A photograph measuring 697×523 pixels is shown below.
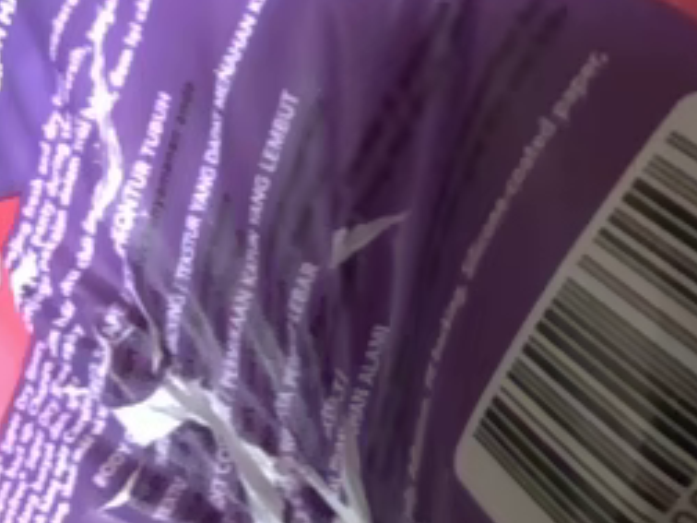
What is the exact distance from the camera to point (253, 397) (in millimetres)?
96

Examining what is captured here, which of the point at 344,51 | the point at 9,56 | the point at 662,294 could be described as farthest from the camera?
the point at 9,56

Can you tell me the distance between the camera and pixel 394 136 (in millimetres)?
85

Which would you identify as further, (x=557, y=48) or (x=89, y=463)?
(x=89, y=463)

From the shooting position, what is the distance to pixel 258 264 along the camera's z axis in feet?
0.310

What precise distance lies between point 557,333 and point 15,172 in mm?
67

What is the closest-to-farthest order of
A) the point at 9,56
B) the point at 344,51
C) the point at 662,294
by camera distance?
1. the point at 662,294
2. the point at 344,51
3. the point at 9,56

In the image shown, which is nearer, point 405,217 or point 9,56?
point 405,217

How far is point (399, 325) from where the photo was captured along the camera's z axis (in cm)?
8.4

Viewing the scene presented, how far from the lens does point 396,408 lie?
84mm

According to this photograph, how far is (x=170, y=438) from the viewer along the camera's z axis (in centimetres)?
10.1

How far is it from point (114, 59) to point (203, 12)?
12 millimetres

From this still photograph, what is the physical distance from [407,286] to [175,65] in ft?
0.115

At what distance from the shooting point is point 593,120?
0.234ft

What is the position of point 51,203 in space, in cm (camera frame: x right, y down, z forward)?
(-3.2, -0.6, 10.6)

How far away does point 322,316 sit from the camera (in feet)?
0.297

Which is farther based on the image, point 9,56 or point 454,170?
point 9,56

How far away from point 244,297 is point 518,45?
38mm

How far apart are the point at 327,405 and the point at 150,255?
1.02 inches

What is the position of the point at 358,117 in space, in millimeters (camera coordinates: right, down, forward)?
(1, -13, 87)

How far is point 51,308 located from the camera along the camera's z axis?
10.6 centimetres

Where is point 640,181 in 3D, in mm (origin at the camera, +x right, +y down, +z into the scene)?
(23, -6, 69)

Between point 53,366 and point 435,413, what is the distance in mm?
48
